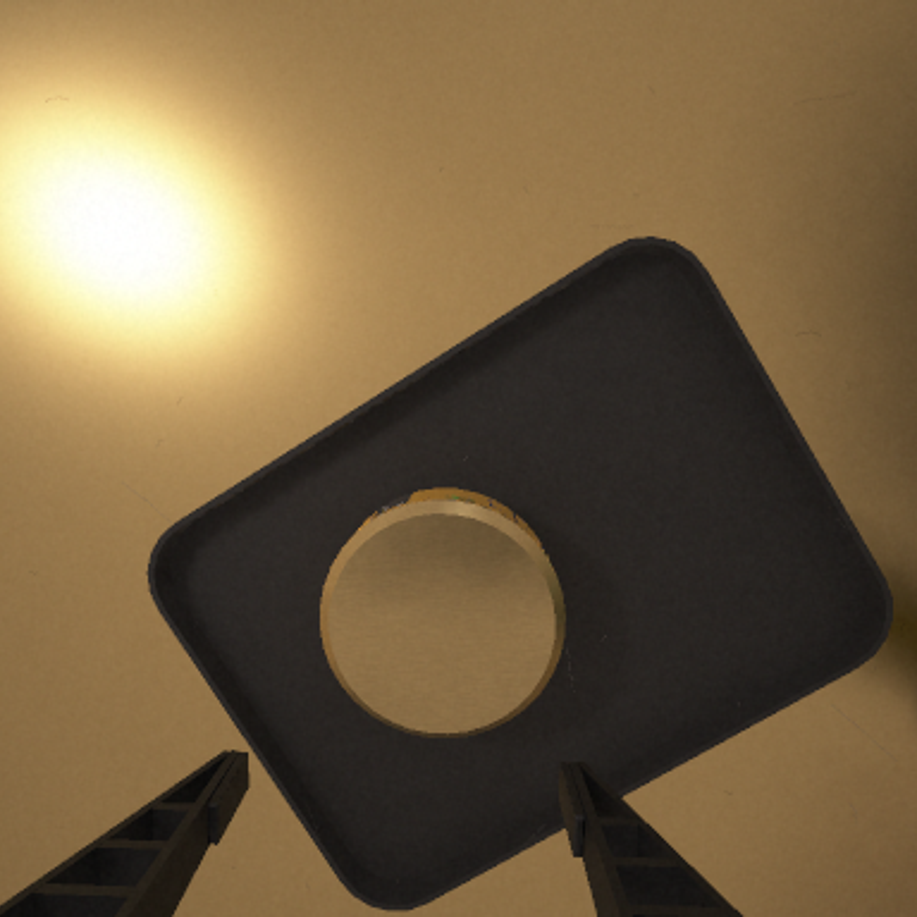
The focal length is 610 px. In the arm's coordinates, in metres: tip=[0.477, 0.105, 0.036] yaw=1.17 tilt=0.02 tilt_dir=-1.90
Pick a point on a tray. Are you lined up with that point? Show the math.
Tray: pixel (634, 533)
Going straight down, the gripper lands at: (427, 642)
Gap right in the picture ≈ 0.076 m
Gap up in the picture ≈ 0.032 m
Picture right, in the arm's axes = (cos(yaw), sin(yaw)) = (cos(1.17), sin(1.17)) = (0.390, 0.921)
Picture up, in the arm's axes = (-sin(yaw), cos(yaw)) = (-0.921, 0.390)
Move = gap right × picture right + gap up × picture up = 0.076 × (0.390, 0.921) + 0.032 × (-0.921, 0.390) = (0.000, 0.082) m
Target = tip + move = (0.477, 0.105) + (0.000, 0.082) = (0.477, 0.187) m
Distance to move = √(0.000² + 0.082²) = 0.082 m
Lined up (within 0.02 m)? 0.082 ≥ 0.02, so no
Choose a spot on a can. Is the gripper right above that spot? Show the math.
Can: pixel (442, 614)
Going straight down, the gripper lands at: (427, 642)
Gap right in the picture ≈ 0.005 m
Gap up in the picture ≈ 0.010 m
Picture right, in the arm's axes = (cos(yaw), sin(yaw)) = (cos(1.17), sin(1.17)) = (0.390, 0.921)
Picture up, in the arm's axes = (-sin(yaw), cos(yaw)) = (-0.921, 0.390)
Move = gap right × picture right + gap up × picture up = 0.005 × (0.390, 0.921) + 0.010 × (-0.921, 0.390) = (-0.007, 0.009) m
Target = tip + move = (0.477, 0.105) + (-0.007, 0.009) = (0.470, 0.114) m
Distance to move = √((-0.007)² + 0.009²) = 0.011 m
Lined up (within 0.02 m)? 0.011 < 0.02, so yes
